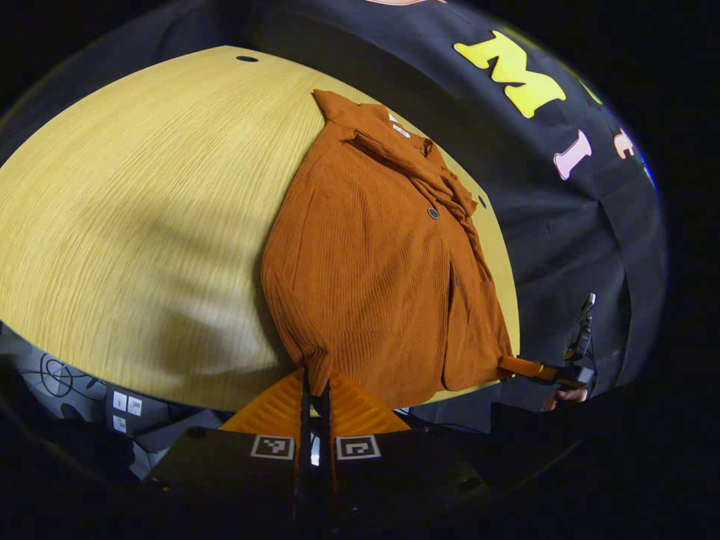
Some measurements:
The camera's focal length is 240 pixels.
> Please tell me whether point (427, 174) or point (409, 335) is farther from the camera.
Point (427, 174).
> Which has more distance from the camera: point (181, 154) or point (367, 161)?
Point (367, 161).
> Find the distance between point (331, 283) and point (482, 334). Answer in millimetres.
~323 millimetres.
